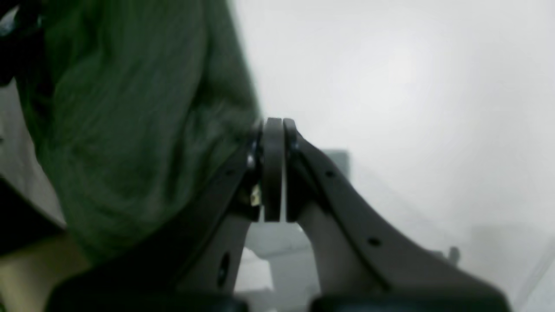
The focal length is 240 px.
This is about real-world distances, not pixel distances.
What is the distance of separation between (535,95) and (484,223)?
72mm

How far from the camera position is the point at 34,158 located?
255 millimetres

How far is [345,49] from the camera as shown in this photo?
0.14 metres

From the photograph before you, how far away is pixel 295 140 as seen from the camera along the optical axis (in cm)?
9.8

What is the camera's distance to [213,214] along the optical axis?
0.211 feet

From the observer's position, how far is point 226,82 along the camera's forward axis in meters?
0.16

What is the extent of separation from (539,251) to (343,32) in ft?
0.54

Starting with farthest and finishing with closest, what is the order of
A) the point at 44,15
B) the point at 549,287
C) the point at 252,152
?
the point at 44,15 → the point at 549,287 → the point at 252,152

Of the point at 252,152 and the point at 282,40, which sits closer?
the point at 252,152

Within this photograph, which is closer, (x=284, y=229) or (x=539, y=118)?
(x=539, y=118)

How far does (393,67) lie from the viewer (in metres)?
0.14

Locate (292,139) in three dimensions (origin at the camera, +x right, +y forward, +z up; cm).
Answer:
(0.6, 9.8, 0.7)

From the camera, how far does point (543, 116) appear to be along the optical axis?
0.12m

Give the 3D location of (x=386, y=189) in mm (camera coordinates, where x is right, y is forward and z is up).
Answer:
(68, 148, -21)

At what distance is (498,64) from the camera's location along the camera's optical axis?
12.1 cm

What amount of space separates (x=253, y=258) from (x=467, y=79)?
181 mm

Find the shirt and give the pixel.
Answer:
[130,121]

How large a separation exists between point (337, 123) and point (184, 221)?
11.5 centimetres
